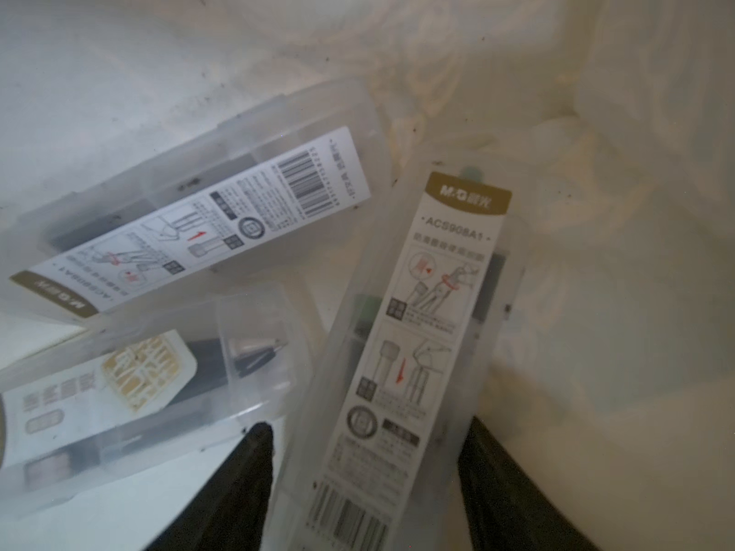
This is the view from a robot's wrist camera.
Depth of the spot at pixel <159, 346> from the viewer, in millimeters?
Approximately 108 millimeters.
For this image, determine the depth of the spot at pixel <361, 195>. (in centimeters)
It's about 11.0 centimeters away.
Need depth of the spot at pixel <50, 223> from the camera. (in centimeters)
I'd say 9.7 centimeters.
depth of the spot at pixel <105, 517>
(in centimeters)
Looks like 11.0 centimeters.
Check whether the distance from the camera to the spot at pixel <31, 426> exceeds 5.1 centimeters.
yes
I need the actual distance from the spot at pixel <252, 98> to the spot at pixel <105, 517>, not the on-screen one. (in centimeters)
Best guess: 14.6 centimeters.
